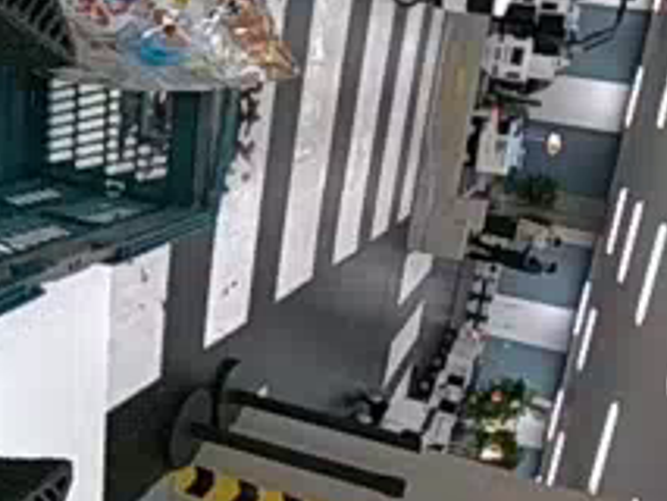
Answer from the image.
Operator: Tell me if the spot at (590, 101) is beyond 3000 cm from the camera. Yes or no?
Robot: no
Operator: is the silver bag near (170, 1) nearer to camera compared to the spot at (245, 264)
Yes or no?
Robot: yes
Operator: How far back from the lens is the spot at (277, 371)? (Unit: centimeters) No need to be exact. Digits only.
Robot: 369
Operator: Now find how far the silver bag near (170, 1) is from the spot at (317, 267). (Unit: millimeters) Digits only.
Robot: 3659
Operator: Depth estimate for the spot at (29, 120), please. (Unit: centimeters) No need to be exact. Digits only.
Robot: 50
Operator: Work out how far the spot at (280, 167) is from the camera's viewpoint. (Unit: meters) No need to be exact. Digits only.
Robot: 3.07
